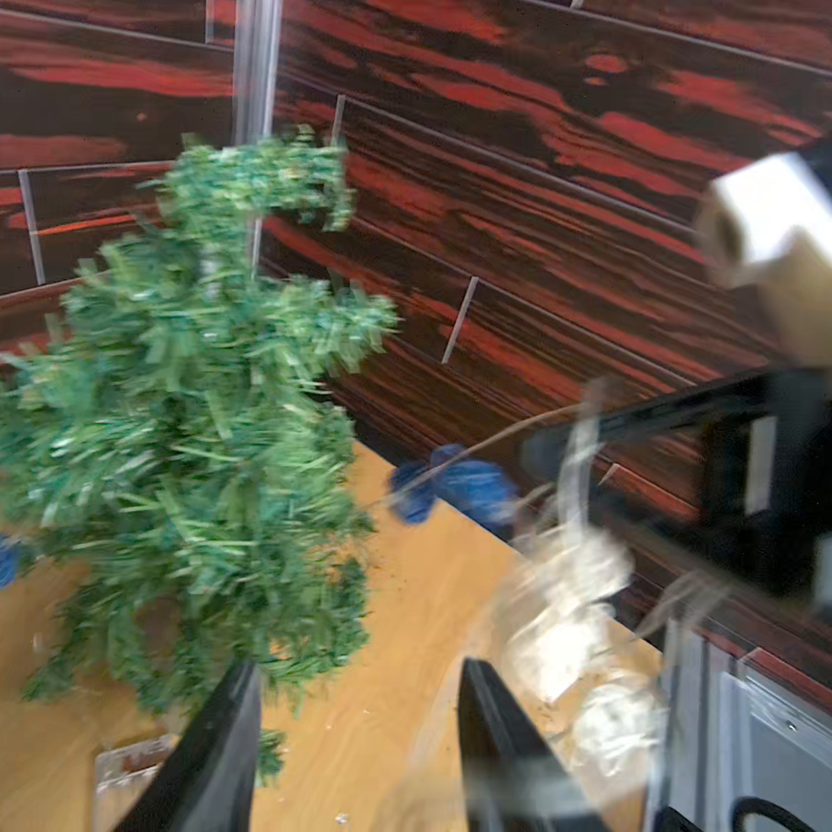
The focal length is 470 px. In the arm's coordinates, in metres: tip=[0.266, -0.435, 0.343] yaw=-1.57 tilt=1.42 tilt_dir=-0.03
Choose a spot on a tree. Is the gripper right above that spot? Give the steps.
Tree: at (175, 432)
Going straight down, the gripper lands: below the picture
Error right in the picture ≈ -0.073 m
Error up in the picture ≈ 0.127 m
Picture right, in the arm's axes = (cos(yaw), sin(yaw)) = (cos(-1.57), sin(-1.57)) = (0.001, -1.000)
Picture up, in the arm's axes = (-sin(yaw), cos(yaw)) = (1.000, 0.001)
Move = error right × picture right + error up × picture up = -0.073 × (0.001, -1.000) + 0.127 × (1.000, 0.001) = (0.127, 0.073) m
Target = tip + move = (0.266, -0.435) + (0.127, 0.073) = (0.393, -0.362) m
Distance to move = √(0.127² + 0.073²) = 0.146 m
Lined up (within 0.02 m)? 0.146 ≥ 0.02, so no
